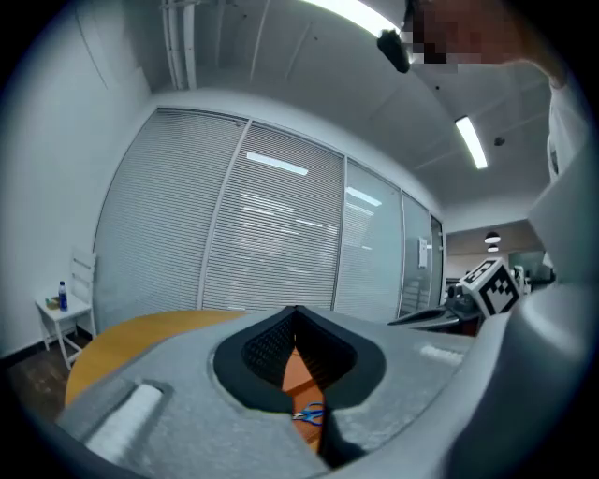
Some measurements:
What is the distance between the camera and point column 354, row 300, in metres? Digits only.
1.317

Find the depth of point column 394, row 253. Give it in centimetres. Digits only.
164.2

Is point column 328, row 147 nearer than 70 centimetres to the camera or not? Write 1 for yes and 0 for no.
0

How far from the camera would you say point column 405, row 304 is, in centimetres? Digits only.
165.4

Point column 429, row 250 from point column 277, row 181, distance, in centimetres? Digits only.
287.1

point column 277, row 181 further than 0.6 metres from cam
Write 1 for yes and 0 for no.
1

